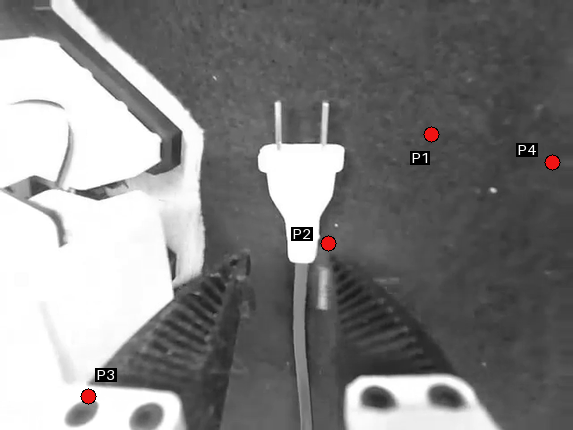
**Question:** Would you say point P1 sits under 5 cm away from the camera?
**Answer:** no

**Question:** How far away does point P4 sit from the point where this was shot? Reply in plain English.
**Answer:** The distance between the lens and point P4 is 11.0 cm.

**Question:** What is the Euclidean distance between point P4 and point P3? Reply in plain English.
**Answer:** Going straight from point P4 to point P3 covers 12.2 cm.

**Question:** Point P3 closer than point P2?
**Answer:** yes

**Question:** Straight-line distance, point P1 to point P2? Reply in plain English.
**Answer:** Between point P1 and point P2, the distance is 4.8 cm.

